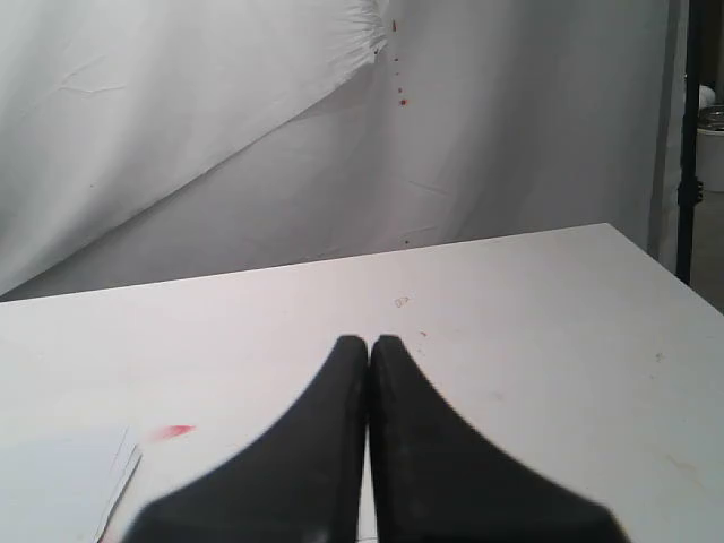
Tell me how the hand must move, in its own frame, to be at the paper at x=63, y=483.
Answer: 21.0 centimetres to the left, 22.2 centimetres down, 21.8 centimetres forward
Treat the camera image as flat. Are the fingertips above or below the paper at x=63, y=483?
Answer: above
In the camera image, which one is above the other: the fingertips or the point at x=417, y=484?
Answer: the fingertips
